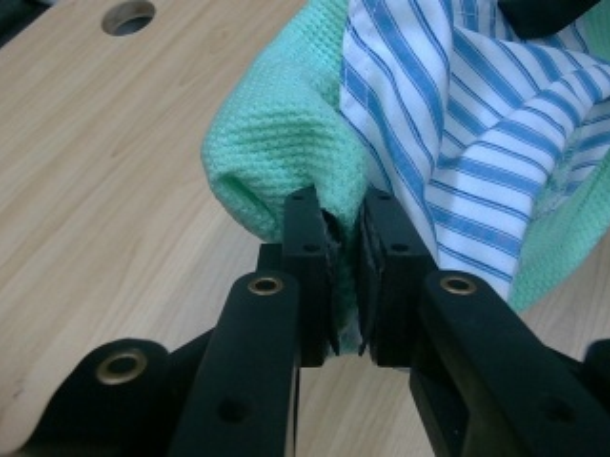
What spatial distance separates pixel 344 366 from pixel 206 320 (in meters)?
0.079

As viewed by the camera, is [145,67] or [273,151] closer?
[273,151]

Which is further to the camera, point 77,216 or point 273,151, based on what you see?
point 77,216

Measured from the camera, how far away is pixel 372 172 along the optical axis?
108 mm

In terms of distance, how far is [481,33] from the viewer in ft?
0.421

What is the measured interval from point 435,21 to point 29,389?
25.9 centimetres

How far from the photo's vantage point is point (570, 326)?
205mm

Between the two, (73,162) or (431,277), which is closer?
(431,277)

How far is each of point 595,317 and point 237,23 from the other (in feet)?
1.082

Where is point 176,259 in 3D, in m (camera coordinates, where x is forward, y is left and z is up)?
(0.250, 0.077, -0.019)

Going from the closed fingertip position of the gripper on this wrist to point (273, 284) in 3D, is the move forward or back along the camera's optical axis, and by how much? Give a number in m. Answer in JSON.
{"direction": "back", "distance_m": 0.037}

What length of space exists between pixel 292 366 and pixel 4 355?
9.86 inches

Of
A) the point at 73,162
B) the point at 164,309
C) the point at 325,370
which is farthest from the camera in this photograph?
the point at 73,162

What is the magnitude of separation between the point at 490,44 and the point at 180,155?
8.49 inches

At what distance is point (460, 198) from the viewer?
118 millimetres

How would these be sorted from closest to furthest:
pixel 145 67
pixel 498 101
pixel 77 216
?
1. pixel 498 101
2. pixel 77 216
3. pixel 145 67

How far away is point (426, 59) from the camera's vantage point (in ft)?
0.376

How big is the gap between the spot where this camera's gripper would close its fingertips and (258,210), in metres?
0.027

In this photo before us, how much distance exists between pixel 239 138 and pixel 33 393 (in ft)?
0.681

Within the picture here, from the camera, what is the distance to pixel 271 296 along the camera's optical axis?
2.79 inches

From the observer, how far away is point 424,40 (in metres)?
0.115

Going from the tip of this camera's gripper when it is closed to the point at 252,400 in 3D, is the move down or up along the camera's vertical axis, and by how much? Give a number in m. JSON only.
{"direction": "down", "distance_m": 0.019}

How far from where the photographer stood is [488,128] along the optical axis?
0.126m

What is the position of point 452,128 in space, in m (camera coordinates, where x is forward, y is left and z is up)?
(0.127, -0.046, 0.031)

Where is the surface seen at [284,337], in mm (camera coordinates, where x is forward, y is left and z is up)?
(61, 3, -16)

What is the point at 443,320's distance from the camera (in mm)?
65

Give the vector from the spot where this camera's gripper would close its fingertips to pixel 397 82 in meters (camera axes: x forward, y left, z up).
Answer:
(0.003, -0.015, 0.043)
